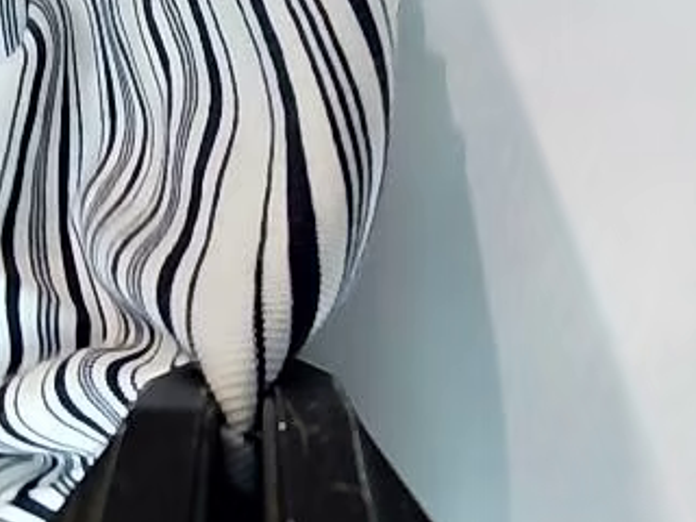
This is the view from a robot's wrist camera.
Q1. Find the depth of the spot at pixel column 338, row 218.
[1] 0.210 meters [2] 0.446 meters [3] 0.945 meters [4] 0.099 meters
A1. 4

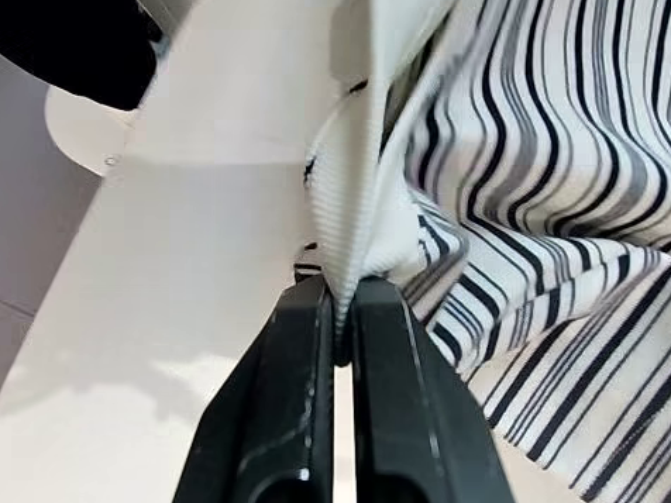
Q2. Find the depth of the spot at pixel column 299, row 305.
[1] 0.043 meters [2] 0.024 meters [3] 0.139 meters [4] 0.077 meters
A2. 4

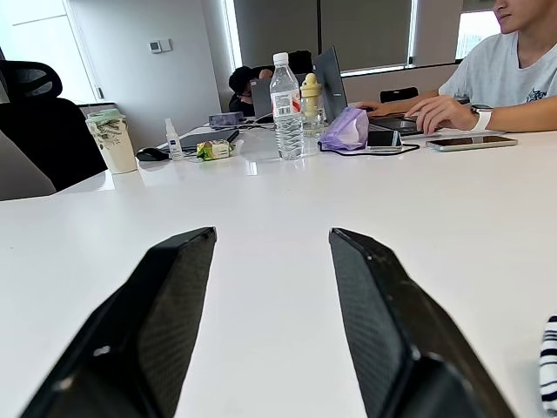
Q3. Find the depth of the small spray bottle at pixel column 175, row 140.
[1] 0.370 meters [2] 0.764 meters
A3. 2

